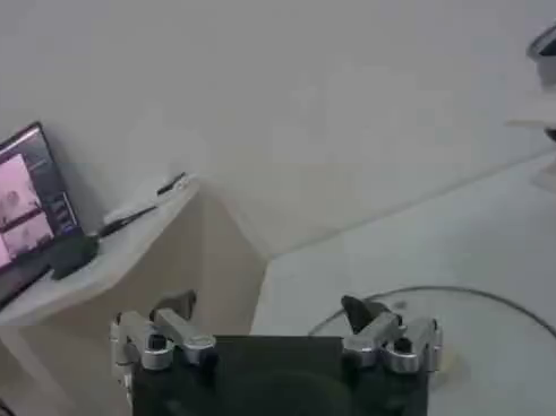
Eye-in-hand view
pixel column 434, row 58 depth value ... 59 centimetres
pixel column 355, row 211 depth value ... 69 centimetres
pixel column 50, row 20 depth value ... 63 centimetres
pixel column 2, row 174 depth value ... 71 centimetres
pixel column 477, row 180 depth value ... 64 centimetres
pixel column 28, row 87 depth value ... 67 centimetres
